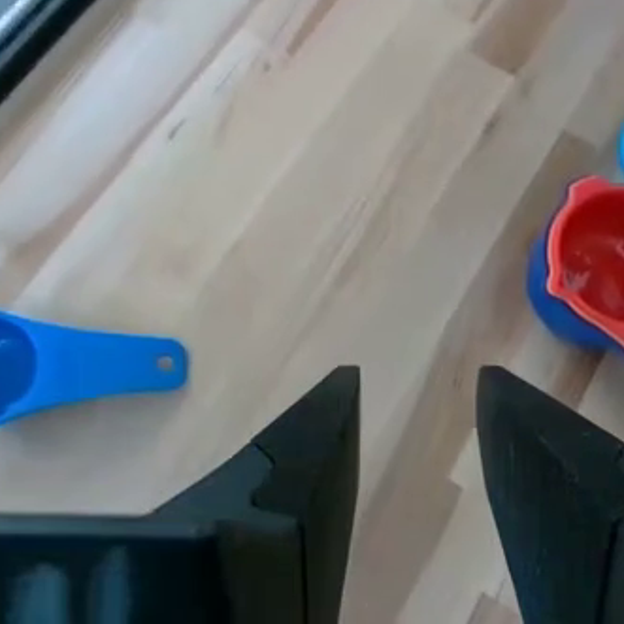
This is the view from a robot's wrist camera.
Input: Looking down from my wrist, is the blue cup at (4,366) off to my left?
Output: yes
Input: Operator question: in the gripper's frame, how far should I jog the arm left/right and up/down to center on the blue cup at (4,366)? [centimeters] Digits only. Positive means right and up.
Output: -21.3, -9.8
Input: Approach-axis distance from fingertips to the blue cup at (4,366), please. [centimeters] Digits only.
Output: 20.2
